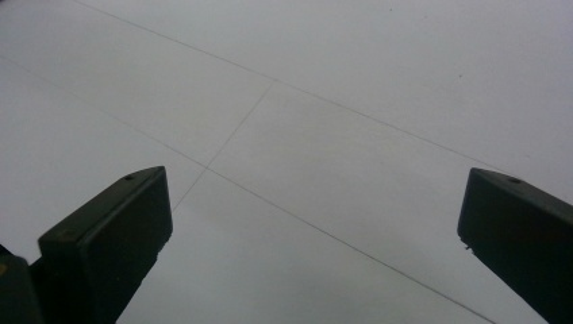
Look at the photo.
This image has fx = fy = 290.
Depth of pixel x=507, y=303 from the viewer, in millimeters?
157 millimeters
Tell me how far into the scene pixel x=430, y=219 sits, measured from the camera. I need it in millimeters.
181 millimeters
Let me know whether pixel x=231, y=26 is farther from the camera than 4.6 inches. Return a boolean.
true
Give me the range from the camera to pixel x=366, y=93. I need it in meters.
0.230 meters
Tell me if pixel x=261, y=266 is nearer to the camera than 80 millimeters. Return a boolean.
false
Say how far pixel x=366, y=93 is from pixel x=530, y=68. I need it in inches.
5.3 inches
